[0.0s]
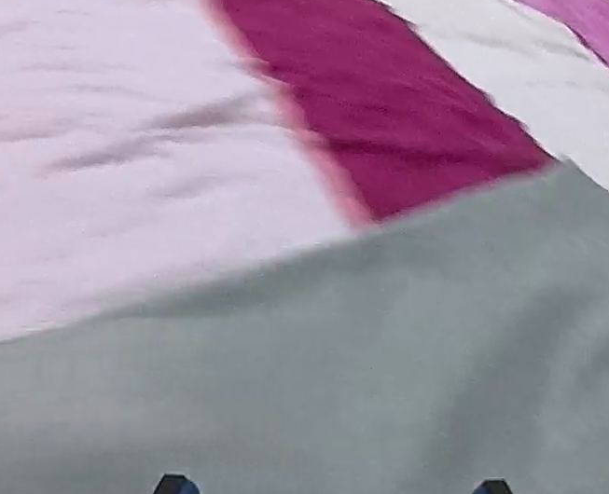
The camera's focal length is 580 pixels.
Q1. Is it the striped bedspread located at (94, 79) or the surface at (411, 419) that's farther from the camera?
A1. In this photo, of the striped bedspread located at (94, 79) and the surface at (411, 419), the more distant one is the striped bedspread located at (94, 79).

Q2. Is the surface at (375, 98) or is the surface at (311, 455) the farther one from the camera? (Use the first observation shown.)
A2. Between the surface at (375, 98) and the surface at (311, 455), the greater distance from the camera belongs to the surface at (375, 98).

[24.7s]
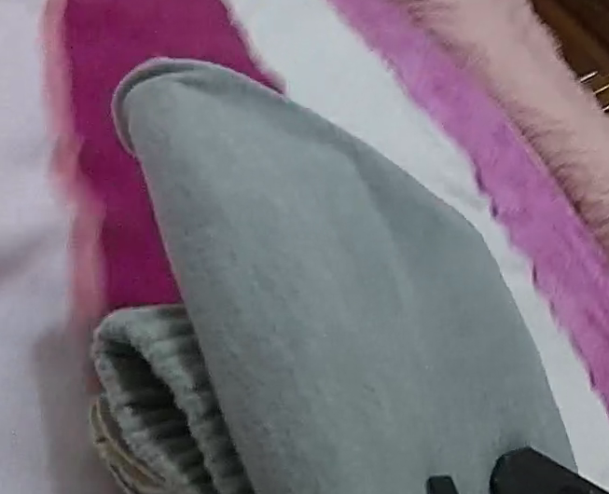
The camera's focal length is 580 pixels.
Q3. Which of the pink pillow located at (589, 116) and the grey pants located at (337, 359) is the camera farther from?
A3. Between the grey pants located at (337, 359) and the pink pillow located at (589, 116), the one that lies farther from the camera is the pink pillow.

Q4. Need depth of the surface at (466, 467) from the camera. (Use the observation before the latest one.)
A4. The surface at (466, 467) sits 7.1 inches from the camera.

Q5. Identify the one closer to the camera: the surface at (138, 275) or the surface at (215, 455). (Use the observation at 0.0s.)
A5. Between the surface at (138, 275) and the surface at (215, 455), the lens is nearest to the surface at (215, 455).

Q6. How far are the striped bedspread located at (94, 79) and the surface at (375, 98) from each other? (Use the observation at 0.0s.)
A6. The direct distance between the striped bedspread located at (94, 79) and the surface at (375, 98) works out to 7.2 inches.

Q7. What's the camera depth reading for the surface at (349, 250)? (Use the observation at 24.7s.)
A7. The surface at (349, 250) sits 4.7 inches from the camera.

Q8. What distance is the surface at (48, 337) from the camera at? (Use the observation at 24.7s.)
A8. The camera sees the surface at (48, 337) at a depth of 6.6 inches.

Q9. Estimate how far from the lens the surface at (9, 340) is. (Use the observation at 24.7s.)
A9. The depth of the surface at (9, 340) is 6.2 inches.

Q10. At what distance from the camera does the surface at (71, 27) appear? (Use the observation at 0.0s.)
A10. The range from the camera to the surface at (71, 27) is 15.2 inches.

